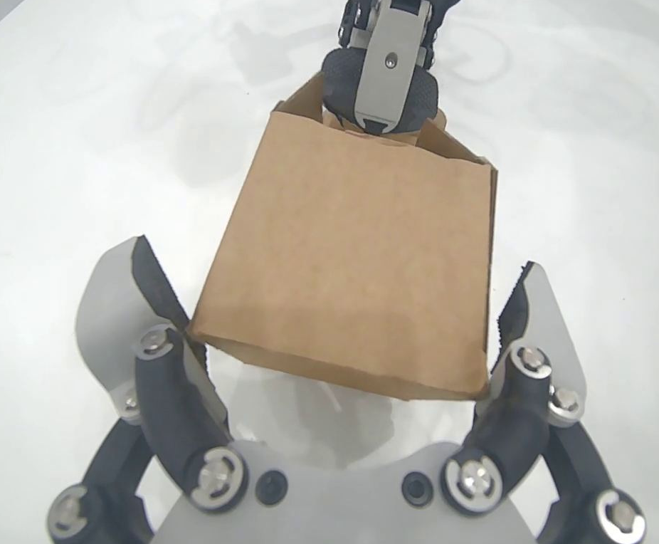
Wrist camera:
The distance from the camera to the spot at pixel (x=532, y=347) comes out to 88mm.
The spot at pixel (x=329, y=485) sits 62mm from the camera.
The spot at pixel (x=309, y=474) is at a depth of 63mm.
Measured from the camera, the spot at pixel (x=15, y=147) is 200mm away.
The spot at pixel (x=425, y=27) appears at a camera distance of 137mm.
